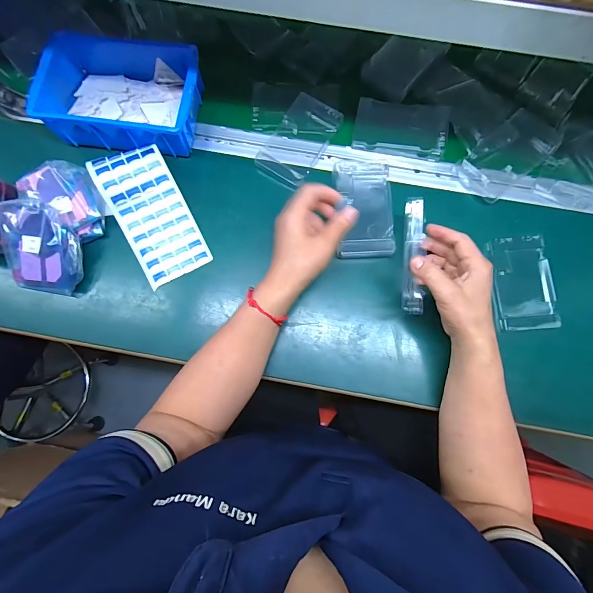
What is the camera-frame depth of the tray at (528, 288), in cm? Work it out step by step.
Edge pixels: (516, 236), (530, 330)
Actual size across the view ~ 12.7 cm
Size in pixels = sqrt((530 - 516)**2 + (330 - 236)**2) = 95 px
Focal length ~ 330 px
Depth = focal length * actual size / size in pixels = 330 * 12.7 / 95 = 44.1 cm
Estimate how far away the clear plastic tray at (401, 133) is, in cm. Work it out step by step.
Edge pixels: (354, 121), (447, 135)
Actual size across the view ~ 13.4 cm
Size in pixels = sqrt((447 - 354)**2 + (135 - 121)**2) = 94 px
Depth = focal length * actual size / size in pixels = 330 * 13.4 / 94 = 47.0 cm
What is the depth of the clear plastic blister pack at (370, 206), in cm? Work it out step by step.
Edge pixels: (360, 161), (367, 257)
Actual size across the view ~ 12.9 cm
Size in pixels = sqrt((367 - 360)**2 + (257 - 161)**2) = 96 px
Depth = focal length * actual size / size in pixels = 330 * 12.9 / 96 = 44.3 cm
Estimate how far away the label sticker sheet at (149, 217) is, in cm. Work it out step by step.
Edge pixels: (119, 153), (182, 275)
Actual size across the view ~ 18.2 cm
Size in pixels = sqrt((182 - 119)**2 + (275 - 153)**2) = 137 px
Depth = focal length * actual size / size in pixels = 330 * 18.2 / 137 = 43.8 cm
